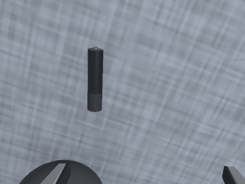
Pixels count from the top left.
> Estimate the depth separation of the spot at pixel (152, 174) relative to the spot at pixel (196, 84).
About 2.8 centimeters
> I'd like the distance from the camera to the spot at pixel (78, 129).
About 18.9 centimeters
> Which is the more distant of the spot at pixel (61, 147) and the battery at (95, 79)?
The spot at pixel (61, 147)
